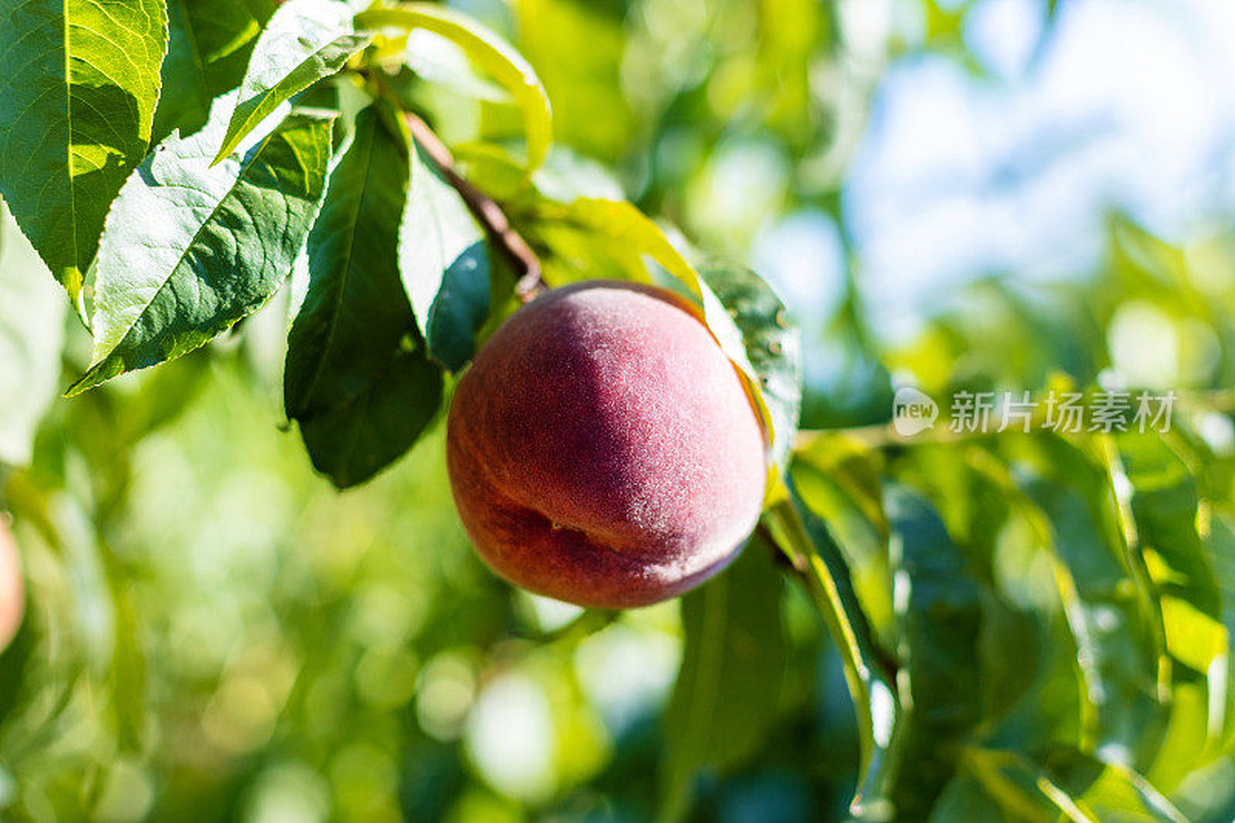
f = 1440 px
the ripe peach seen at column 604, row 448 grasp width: 7 centimetres.
